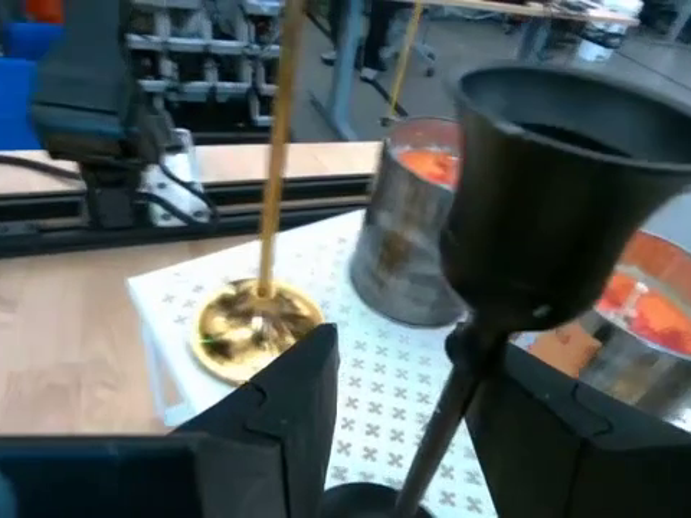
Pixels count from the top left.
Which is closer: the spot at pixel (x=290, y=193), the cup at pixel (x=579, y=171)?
the cup at pixel (x=579, y=171)
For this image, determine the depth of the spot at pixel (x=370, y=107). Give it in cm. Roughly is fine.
266 cm
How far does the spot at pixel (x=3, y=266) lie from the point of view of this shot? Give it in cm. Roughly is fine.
41 cm
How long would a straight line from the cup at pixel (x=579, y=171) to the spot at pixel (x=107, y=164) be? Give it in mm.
418 mm
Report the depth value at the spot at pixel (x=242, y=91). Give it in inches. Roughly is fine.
78 in
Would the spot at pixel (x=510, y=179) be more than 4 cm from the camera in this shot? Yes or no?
yes
